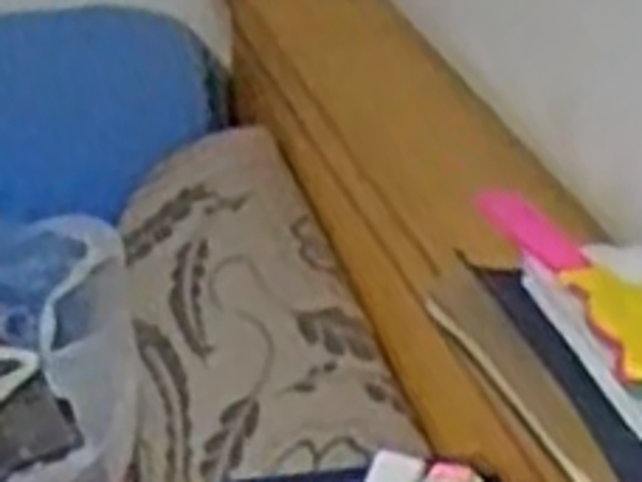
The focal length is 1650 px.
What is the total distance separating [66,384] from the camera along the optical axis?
1.543 metres

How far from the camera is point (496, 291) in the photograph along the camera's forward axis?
109.2 cm

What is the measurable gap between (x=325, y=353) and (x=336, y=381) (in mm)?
33

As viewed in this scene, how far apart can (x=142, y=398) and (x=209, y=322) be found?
8.4 cm

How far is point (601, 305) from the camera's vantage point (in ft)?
3.309

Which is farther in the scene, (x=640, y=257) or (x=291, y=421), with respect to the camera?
(x=291, y=421)

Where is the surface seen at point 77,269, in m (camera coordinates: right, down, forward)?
(-0.228, 0.026, 1.595)

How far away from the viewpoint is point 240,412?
1303mm

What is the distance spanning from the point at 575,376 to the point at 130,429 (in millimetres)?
554

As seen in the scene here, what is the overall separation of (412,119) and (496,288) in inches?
14.77

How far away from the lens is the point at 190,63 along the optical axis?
1645 mm

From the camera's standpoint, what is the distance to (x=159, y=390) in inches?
54.69

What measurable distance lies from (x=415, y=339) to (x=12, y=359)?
46.1 cm

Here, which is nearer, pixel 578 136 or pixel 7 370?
pixel 578 136

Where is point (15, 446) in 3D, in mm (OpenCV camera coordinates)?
(-265, 179, 1496)

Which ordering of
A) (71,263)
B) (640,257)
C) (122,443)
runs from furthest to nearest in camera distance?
(71,263), (122,443), (640,257)

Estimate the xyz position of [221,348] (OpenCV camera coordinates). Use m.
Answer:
(-0.081, 0.087, 1.381)

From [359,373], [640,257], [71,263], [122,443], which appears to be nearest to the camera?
[640,257]

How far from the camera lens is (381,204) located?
4.493 ft

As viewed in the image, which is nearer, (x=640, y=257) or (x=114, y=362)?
(x=640, y=257)

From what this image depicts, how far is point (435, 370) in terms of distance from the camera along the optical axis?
1.207 metres

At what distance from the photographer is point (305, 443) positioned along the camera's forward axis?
124.0 cm

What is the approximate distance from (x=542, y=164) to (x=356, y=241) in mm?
175
